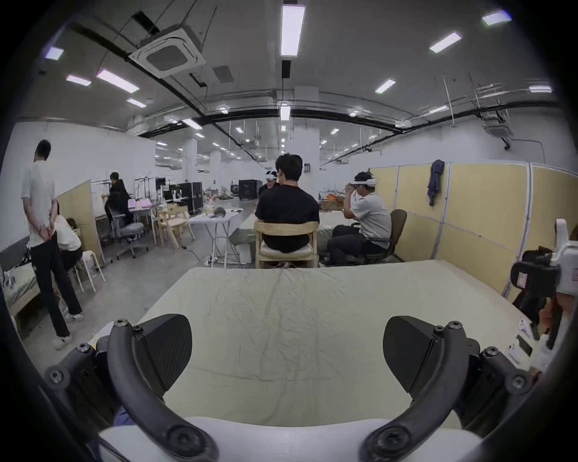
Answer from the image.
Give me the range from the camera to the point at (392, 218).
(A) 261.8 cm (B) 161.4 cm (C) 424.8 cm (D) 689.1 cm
B
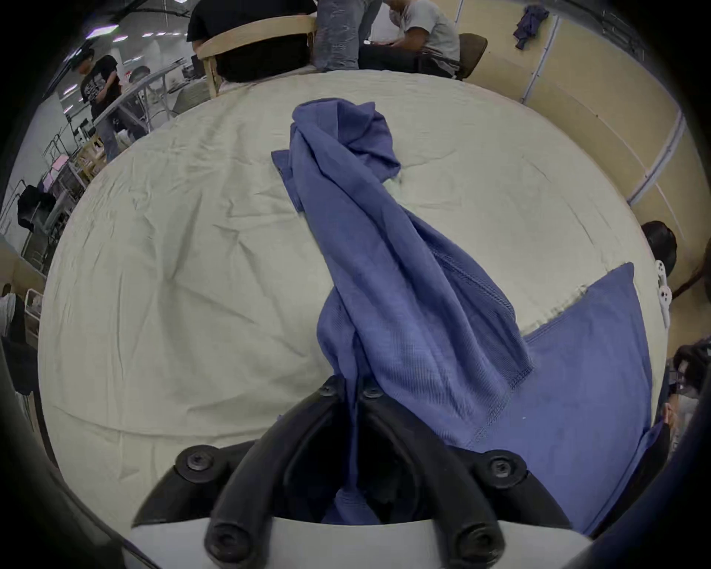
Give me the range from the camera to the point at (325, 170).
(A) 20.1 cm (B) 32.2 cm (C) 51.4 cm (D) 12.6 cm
D
